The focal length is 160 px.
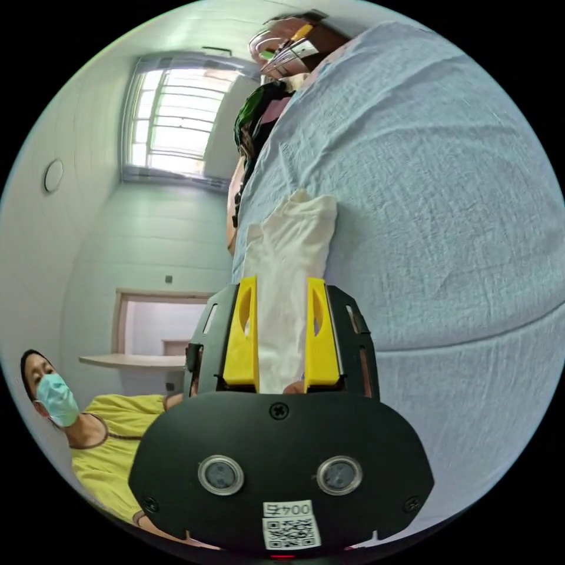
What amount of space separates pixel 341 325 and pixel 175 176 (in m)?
3.86

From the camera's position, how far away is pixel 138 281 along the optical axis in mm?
1750

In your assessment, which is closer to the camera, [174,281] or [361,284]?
[361,284]

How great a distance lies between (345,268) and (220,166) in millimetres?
3481

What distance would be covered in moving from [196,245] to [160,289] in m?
0.91

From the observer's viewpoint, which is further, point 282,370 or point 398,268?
point 282,370

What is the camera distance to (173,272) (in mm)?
2037

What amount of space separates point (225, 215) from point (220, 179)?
82.1 centimetres

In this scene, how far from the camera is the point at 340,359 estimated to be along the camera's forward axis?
0.07 metres

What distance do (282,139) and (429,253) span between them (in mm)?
429

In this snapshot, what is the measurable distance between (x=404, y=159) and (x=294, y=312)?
0.756 ft

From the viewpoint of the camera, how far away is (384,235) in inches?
5.43

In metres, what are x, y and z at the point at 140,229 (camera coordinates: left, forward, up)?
(2.330, 1.959, 0.910)

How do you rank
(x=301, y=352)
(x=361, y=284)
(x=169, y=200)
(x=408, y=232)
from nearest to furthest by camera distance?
1. (x=408, y=232)
2. (x=361, y=284)
3. (x=301, y=352)
4. (x=169, y=200)

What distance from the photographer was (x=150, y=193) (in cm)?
218.8

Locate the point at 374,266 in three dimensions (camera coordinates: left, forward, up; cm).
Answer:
(-9.0, 14.8, 2.0)

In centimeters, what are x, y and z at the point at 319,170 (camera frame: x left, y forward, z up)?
(-5.6, 21.9, 18.2)

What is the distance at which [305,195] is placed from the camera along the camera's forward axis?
23.6 cm

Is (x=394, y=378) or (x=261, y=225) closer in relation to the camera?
(x=394, y=378)

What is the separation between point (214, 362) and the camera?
0.06 metres

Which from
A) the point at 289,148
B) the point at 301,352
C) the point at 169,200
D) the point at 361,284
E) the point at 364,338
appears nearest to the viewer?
the point at 364,338

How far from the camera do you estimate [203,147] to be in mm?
2154

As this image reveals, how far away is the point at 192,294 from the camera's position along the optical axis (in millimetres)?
2010
